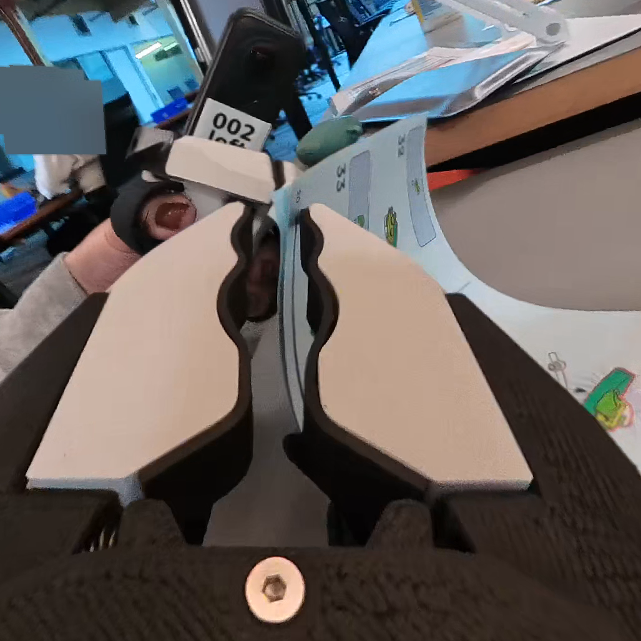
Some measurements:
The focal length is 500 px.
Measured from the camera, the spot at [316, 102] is 3218 millimeters away.
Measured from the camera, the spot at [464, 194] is 383 millimeters away.
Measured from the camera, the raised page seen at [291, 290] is 145 millimeters away.
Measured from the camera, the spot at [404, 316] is 92 millimeters away.
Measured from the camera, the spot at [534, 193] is 342 millimeters away.
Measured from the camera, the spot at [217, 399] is 76 millimeters away.
